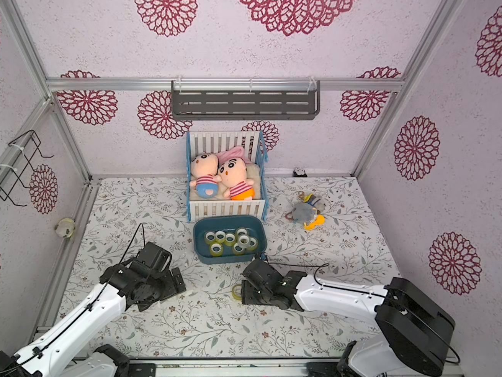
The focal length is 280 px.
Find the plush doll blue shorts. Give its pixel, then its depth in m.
(205, 169), 1.082 m
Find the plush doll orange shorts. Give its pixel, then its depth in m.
(233, 174), 1.042 m
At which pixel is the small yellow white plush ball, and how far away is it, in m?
(66, 226), 1.047 m
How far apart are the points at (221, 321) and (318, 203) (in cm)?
56.9
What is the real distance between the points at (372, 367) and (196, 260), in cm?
56.6
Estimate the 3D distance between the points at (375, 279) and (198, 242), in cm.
60.3
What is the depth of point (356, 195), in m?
1.18
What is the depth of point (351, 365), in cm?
63.6
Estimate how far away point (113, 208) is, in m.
1.14
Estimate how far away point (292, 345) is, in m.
0.81
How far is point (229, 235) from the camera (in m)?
1.03
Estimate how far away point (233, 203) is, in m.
1.03
